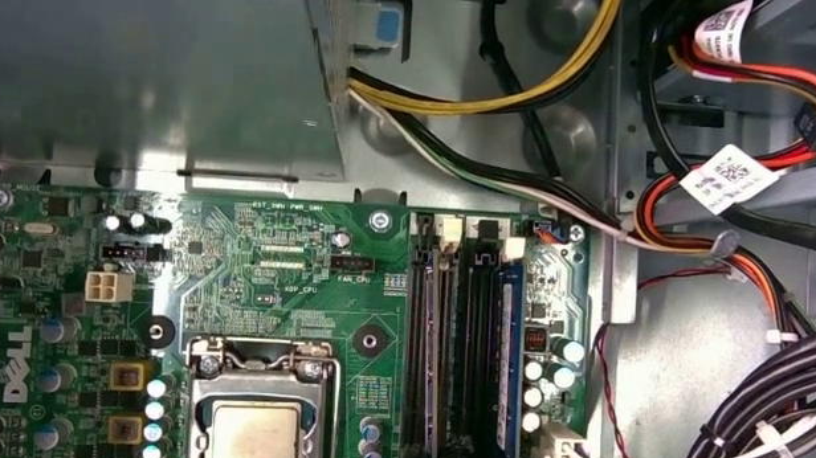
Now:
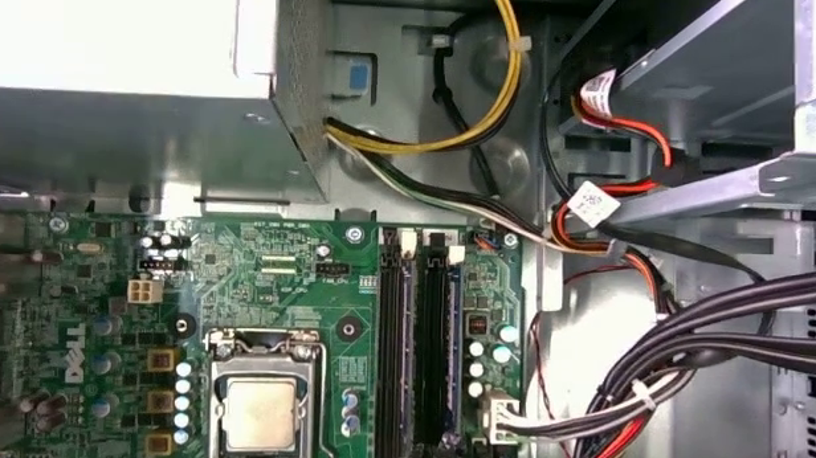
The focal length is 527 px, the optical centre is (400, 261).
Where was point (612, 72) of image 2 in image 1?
[747, 2]
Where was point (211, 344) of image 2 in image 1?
[193, 357]
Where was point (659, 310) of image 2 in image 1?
[782, 328]
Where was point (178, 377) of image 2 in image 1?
[149, 399]
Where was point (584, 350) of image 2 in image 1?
[658, 372]
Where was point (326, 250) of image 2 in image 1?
[344, 240]
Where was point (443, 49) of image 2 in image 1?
out of view
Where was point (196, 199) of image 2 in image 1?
[180, 171]
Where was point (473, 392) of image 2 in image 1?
[528, 425]
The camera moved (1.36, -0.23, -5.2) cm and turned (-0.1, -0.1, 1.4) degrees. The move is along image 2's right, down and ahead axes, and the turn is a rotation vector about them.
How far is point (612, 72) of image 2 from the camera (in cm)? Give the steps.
In image 1: (747, 2)
Lens distortion: small
Without the rotation = (747, 2) rotated by (0.1, 0.1, -1.4) degrees = (742, -8)
Shift in x = 742 - 612 = 130 px
Pixels from centre = 742 - 400 = 342 px
Depth = (focal length * move right - pixels from centre * move ahead) / shift = (527 * 1.36 - 342 * (-5.2)) / 130 = (716.72 - (-1778.4)) / 130 = 2495.12 / 130 = 19.2 cm
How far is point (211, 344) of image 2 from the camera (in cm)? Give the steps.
In image 1: (193, 357)
Lens distortion: small
Without the rotation = (193, 357) rotated by (0.1, 0.1, -1.4) degrees = (197, 361)
Shift in y = 361 - 344 = 17 px
Pixels from centre = 361 - 261 = 100 px
Depth = (focal length * move down - pixels from centre * move ahead) / shift = (527 * (-0.23) - 100 * (-5.2)) / 17 = (-121.21 - (-520)) / 17 = 398.79 / 17 = 23.5 cm
